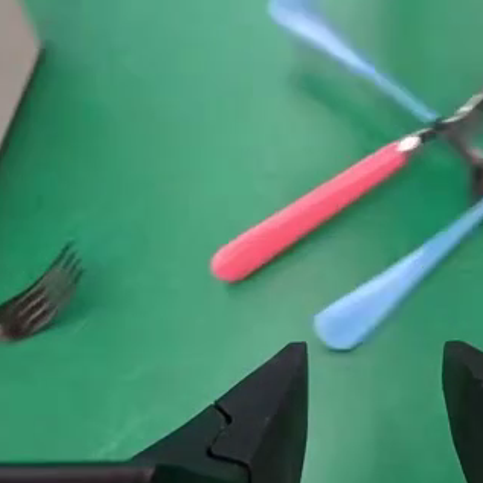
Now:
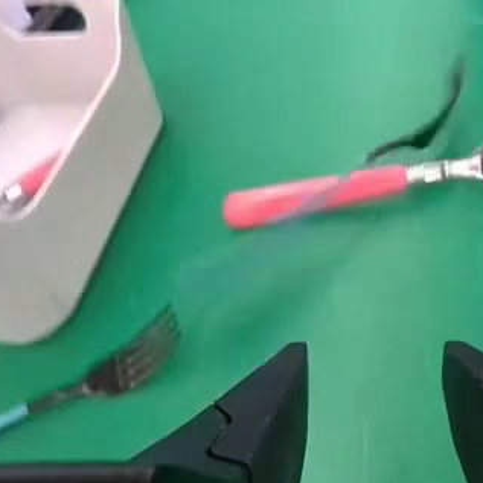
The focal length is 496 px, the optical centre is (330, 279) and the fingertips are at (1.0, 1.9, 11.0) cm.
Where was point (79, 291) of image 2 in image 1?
out of view
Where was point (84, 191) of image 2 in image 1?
out of view
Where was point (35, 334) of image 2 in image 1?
out of view
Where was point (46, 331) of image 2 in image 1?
out of view
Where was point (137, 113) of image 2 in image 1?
[5, 34]
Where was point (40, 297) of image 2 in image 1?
out of view
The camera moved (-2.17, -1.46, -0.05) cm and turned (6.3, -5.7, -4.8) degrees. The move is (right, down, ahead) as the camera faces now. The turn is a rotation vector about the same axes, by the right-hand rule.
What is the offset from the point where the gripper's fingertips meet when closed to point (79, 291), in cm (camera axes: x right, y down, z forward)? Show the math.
Same point in image 1: out of view, so can't triangulate
Depth by eye ~ 24.5 cm
Right of the camera = (x - centre x) * depth / focal length = (79 - 330) * 24.5 / 496 = -12.4 cm
Down from the camera = (y - centre y) * depth / focal length = (291 - 279) * 24.5 / 496 = 0.6 cm
From the fingertips = (right, down, depth) - fingertips = (-12.4, 0.6, 24.5) - (1.0, 1.9, 11.0) = (-13.4, -1.3, 13.5) cm
Between the fingers? no
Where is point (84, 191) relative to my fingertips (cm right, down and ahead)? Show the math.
Same point in image 1: out of view, so can't triangulate
Depth by eye ~ 24.1 cm
Right of the camera = (x - centre x) * depth / focal length = (84 - 330) * 24.1 / 496 = -12.0 cm
Down from the camera = (y - centre y) * depth / focal length = (191 - 279) * 24.1 / 496 = -4.3 cm
From the fingertips = (right, down, depth) - fingertips = (-12.0, -4.3, 24.1) - (1.0, 1.9, 11.0) = (-13.0, -6.2, 13.1) cm
Between the fingers? no
